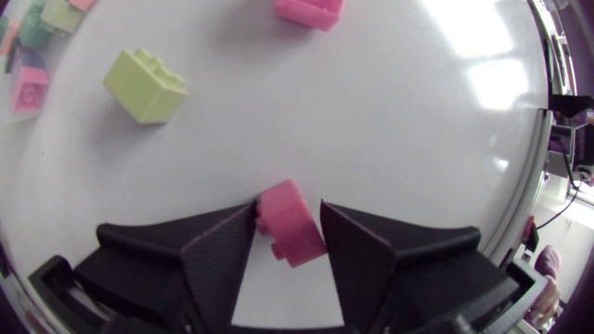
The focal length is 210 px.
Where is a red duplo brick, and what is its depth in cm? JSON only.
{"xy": [290, 224], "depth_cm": 9.2}
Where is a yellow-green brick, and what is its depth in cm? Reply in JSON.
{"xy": [144, 85], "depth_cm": 6.8}
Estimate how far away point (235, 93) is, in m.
0.10
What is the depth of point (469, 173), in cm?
13.8
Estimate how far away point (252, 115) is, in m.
0.11
